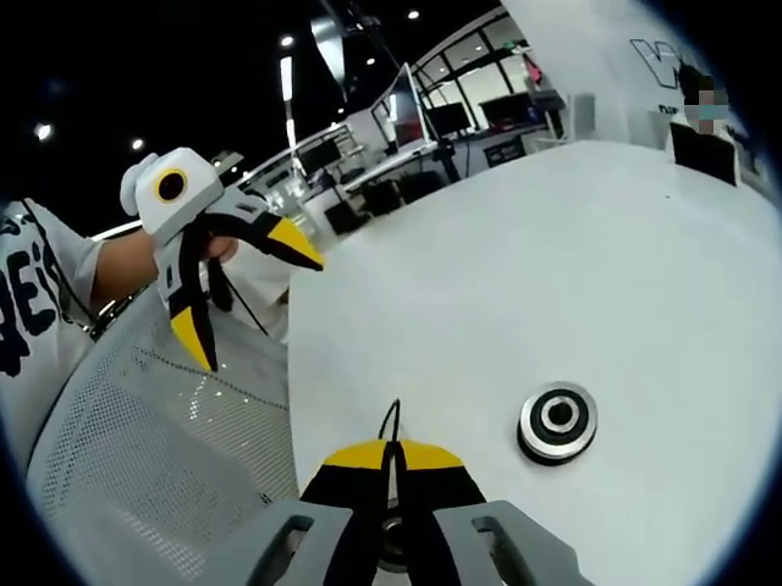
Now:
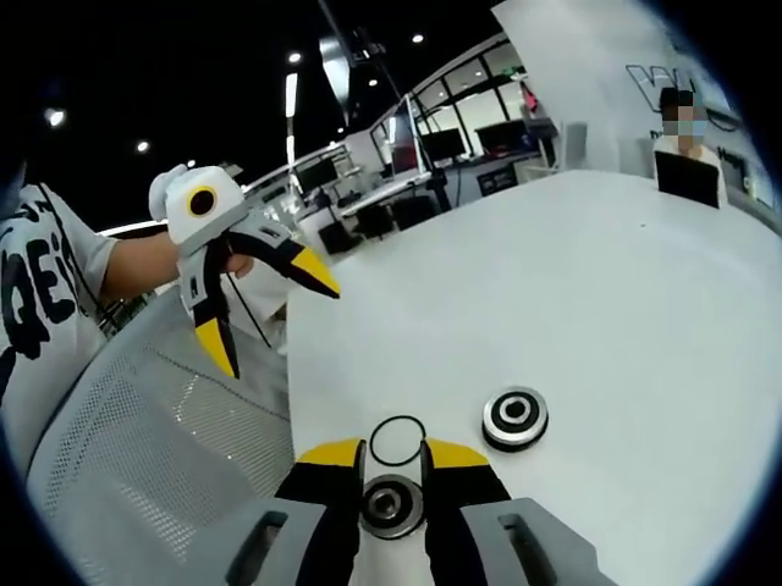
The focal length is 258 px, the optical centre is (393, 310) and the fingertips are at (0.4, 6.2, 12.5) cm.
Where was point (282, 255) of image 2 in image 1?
[259, 230]
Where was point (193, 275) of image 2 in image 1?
[169, 264]
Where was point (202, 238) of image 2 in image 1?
[176, 224]
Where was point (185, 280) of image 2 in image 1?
[162, 271]
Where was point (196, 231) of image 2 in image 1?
[168, 217]
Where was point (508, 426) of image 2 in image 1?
[552, 436]
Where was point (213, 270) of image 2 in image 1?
[190, 256]
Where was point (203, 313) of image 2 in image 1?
[178, 303]
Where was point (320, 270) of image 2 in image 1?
[301, 241]
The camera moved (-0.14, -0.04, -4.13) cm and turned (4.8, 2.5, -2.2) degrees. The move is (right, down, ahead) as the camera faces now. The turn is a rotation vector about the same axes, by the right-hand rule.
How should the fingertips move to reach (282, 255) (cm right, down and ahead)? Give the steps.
Match in image 1: (259, 230)
Lens distortion: too large to triangulate
Estimated depth ~ 19.0 cm
Right of the camera ~ -8.9 cm
Down from the camera ~ -4.4 cm
Offset = (right, down, depth) - fingertips = (-8.9, -4.4, 19.0) - (0.4, 6.2, 12.5) = (-9.3, -10.6, 6.5) cm
If I closed now, would that point be between the fingertips? no
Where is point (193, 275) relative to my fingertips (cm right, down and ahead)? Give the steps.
Match in image 1: (169, 264)
Lens distortion: too large to triangulate
Estimated depth ~ 17.1 cm
Right of the camera ~ -17.2 cm
Down from the camera ~ -3.0 cm
Offset = (right, down, depth) - fingertips = (-17.2, -3.0, 17.1) - (0.4, 6.2, 12.5) = (-17.6, -9.2, 4.6) cm
If I closed now, would that point be between the fingertips? no
